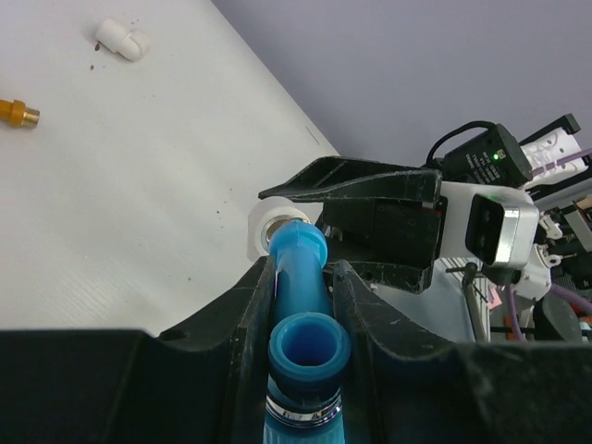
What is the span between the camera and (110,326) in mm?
366

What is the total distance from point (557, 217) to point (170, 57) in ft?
4.120

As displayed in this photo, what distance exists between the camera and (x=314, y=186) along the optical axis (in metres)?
0.262

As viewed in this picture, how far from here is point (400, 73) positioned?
0.734 metres

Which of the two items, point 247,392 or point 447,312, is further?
point 447,312

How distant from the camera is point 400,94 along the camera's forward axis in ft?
2.489

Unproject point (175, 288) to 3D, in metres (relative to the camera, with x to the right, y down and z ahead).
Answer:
(-0.150, 0.079, 0.432)

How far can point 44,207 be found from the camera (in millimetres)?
368

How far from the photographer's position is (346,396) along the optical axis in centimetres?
9.3

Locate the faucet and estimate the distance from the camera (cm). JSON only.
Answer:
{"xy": [309, 346], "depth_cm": 9.9}

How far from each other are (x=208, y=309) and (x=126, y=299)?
343 mm

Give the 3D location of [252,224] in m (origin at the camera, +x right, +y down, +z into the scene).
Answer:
(-0.032, 0.001, 0.240)

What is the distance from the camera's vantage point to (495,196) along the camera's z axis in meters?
0.237

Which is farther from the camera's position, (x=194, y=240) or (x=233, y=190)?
(x=233, y=190)

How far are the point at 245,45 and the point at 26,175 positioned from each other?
0.520 meters

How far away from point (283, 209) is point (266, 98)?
0.551 meters

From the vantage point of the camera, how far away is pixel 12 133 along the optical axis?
37.6cm

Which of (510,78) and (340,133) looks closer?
(510,78)
